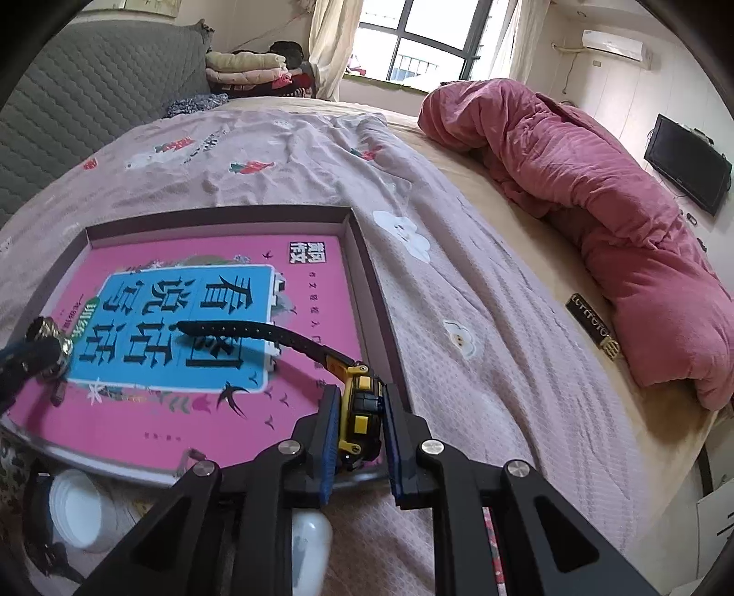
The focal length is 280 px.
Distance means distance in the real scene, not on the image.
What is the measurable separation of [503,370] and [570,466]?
0.10m

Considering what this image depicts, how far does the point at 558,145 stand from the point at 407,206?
0.39m

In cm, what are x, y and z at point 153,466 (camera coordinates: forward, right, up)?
(10.2, -11.1, -7.6)

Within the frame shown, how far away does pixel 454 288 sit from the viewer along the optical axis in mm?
264

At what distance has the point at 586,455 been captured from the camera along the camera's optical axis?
157 mm

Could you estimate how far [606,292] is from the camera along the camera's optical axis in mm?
344

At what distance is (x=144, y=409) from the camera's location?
120 mm

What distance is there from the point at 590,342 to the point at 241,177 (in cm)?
51.3

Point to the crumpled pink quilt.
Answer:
(596, 183)

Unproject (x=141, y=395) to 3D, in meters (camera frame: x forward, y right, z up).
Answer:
(0.125, -0.133, -0.045)

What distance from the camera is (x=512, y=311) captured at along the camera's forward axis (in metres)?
0.24

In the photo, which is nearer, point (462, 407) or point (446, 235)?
point (462, 407)

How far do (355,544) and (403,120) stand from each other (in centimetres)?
145.3

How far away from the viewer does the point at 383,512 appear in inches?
4.74

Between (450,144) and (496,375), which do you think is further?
(450,144)

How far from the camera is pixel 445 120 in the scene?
26.84 inches

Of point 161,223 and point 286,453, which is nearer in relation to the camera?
point 286,453

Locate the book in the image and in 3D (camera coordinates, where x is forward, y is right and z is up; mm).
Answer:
(320, 274), at (221, -35, 37)

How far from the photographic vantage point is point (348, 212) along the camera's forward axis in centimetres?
25.1
